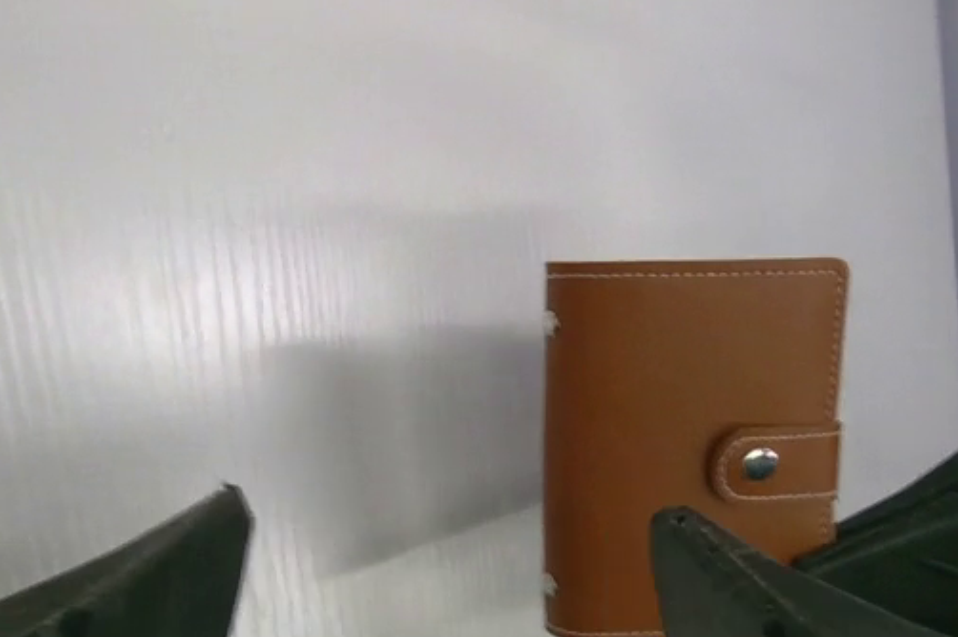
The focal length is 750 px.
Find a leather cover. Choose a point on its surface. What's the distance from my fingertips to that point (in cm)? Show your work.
Where the fingertips would meet: pixel (459, 525), depth: about 14.9 cm
Leather cover: pixel (684, 365), depth: about 18.7 cm
Ahead = object depth - fingertip depth = 18.7 - 14.9 = 3.8 cm
Right of the fingertips: about 5.5 cm
Down from the fingertips: about -3.5 cm
Distance = sqrt(ahead^2 + right^2 + down^2) = sqrt(3.8^2 + 5.5^2 + (-3.5)^2) = 7.5 cm
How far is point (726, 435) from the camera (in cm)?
19.1
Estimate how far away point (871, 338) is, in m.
0.522
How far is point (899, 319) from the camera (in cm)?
56.1
